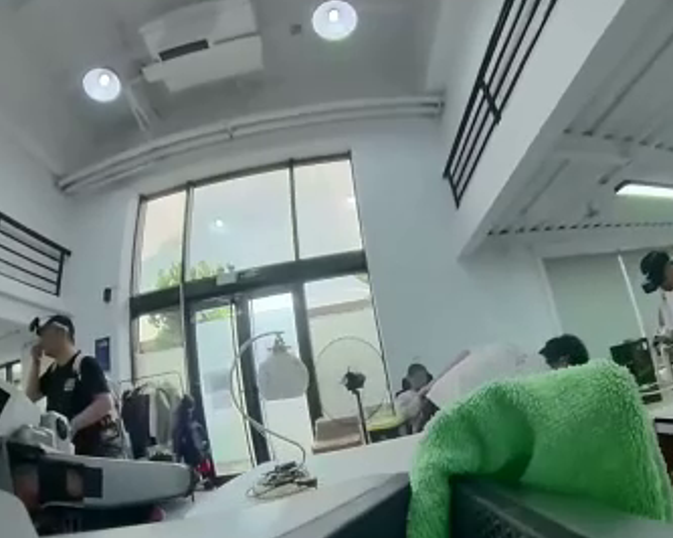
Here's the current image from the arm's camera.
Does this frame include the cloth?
Yes.

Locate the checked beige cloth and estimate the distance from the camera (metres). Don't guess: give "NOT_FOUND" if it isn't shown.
NOT_FOUND

